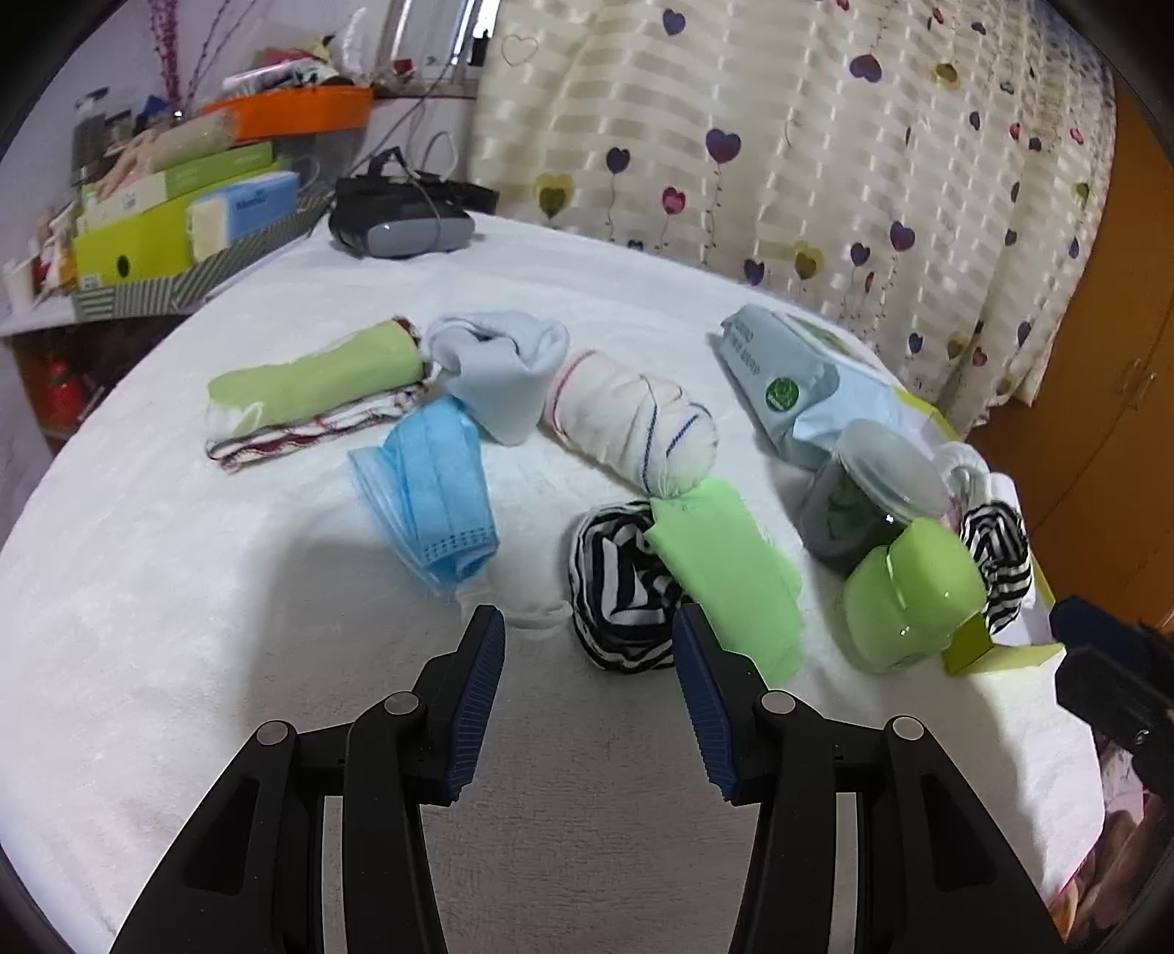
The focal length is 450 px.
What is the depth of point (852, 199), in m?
0.564
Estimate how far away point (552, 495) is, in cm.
19.4
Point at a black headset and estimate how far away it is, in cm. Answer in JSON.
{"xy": [400, 221], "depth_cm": 32.5}
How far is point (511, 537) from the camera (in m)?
0.174
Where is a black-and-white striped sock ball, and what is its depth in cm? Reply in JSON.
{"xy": [621, 595], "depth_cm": 14.1}
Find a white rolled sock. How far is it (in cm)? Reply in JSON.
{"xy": [632, 419], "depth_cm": 18.5}
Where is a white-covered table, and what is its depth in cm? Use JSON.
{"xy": [221, 624], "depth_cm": 11.3}
